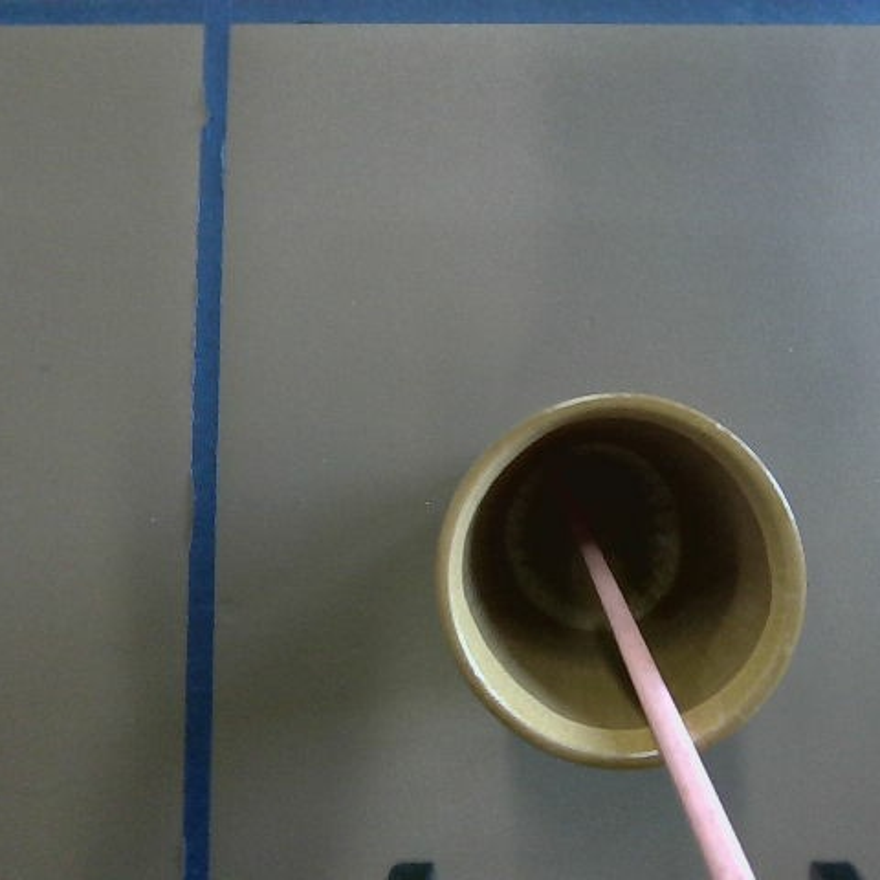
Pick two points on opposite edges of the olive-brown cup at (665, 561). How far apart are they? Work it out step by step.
Real size ≈ 8.0 cm
Edges: (454, 646), (791, 511)
Apparent size = sqrt((791 - 454)^2 + (646 - 511)^2) = 363 px
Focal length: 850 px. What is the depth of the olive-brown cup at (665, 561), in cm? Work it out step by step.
Depth = focal length * real size / apparent size = 850 * 8.0 / 363 = 18.7 cm
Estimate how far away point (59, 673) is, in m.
0.317
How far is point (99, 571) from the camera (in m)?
0.318
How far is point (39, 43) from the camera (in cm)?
32.5
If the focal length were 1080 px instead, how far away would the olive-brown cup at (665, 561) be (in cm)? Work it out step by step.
Depth = focal length * real size / apparent size = 1080 * 8.0 / 363 = 23.8 cm
